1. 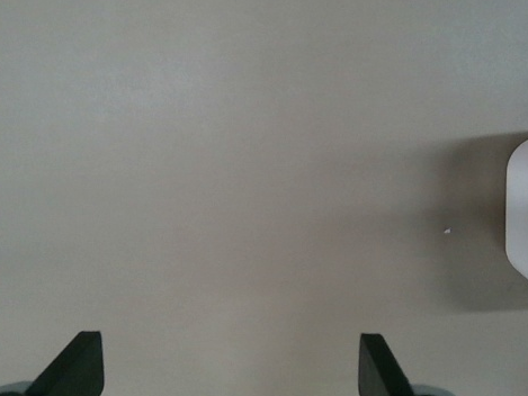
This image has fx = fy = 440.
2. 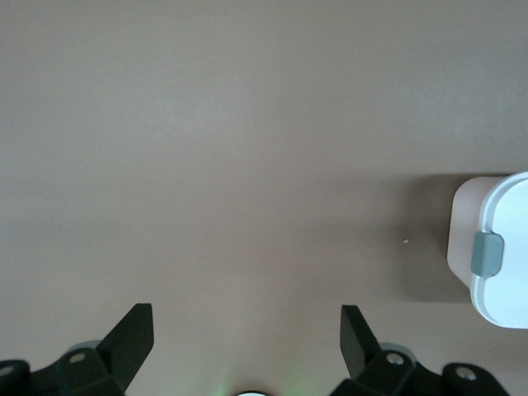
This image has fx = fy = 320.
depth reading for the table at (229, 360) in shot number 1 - 664mm.
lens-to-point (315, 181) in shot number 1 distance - 609mm.
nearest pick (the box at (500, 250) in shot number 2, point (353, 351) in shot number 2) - Point (353, 351) in shot number 2.
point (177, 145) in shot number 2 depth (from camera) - 598mm.
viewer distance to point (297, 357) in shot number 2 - 666mm.
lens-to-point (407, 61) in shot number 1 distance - 575mm.
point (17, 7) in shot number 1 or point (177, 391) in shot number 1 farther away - Point (177, 391) in shot number 1.
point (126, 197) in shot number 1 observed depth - 621mm.
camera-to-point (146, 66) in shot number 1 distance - 586mm.
